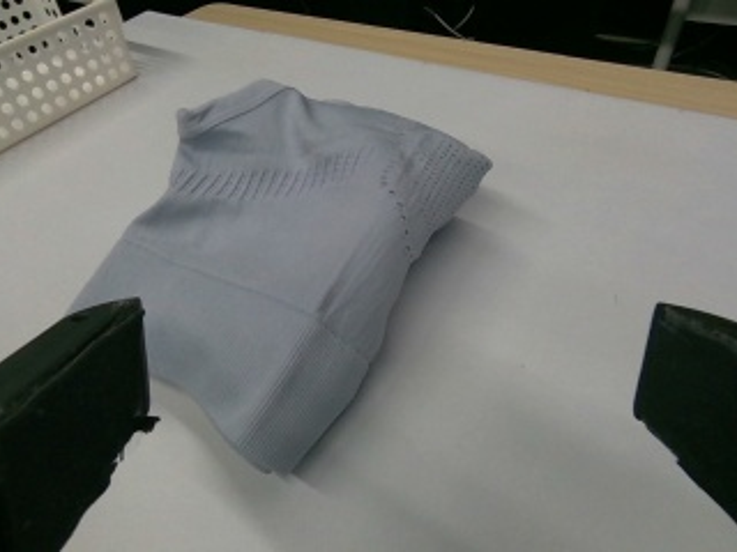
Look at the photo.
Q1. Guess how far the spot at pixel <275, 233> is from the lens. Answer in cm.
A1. I'd say 23.6 cm.

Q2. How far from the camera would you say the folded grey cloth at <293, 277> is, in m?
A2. The camera is 0.207 m from the folded grey cloth at <293, 277>.

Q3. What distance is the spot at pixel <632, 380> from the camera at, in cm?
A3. Estimated at 21.6 cm.

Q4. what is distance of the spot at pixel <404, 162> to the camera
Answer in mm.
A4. 232 mm.

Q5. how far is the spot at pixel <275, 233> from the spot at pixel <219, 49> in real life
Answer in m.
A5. ~0.360 m

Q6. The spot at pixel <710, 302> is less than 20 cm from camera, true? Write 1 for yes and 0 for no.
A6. 0

